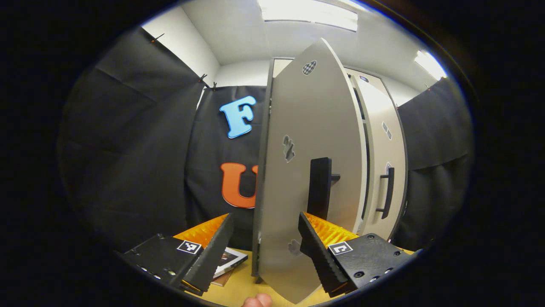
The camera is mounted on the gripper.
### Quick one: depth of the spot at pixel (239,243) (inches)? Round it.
28 inches

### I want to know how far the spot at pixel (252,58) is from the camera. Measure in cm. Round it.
140 centimetres

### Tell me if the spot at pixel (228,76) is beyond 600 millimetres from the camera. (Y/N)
Y

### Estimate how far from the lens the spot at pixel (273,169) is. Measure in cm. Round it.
32 centimetres

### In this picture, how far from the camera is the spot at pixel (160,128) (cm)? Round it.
52 centimetres

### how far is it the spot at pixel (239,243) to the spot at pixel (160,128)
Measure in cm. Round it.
91 centimetres

